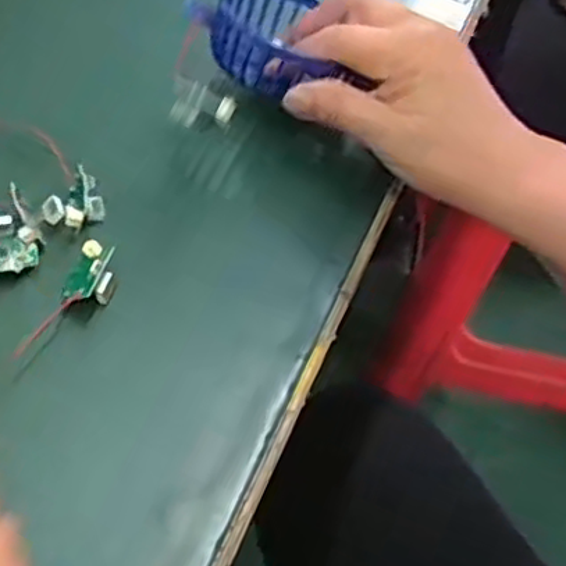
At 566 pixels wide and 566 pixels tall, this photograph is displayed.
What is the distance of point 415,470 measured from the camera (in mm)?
634

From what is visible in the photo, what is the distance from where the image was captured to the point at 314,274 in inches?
15.44

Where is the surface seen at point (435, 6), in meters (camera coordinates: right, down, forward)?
(0.095, -0.178, 0.543)

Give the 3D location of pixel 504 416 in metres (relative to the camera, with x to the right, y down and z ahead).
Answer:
(0.303, 0.188, 1.211)

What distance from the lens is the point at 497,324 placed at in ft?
3.281

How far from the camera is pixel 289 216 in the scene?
0.411 m

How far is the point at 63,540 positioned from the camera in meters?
0.311

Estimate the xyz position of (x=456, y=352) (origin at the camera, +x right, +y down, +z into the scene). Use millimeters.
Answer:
(212, 87, 1069)

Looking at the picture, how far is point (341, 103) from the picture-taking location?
1.340 feet

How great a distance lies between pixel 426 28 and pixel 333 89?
0.051m

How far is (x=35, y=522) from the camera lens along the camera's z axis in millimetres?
314

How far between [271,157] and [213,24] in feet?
0.255

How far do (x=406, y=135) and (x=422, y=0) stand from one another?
190 millimetres

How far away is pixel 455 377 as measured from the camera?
1085 mm

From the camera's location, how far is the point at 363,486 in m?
0.633
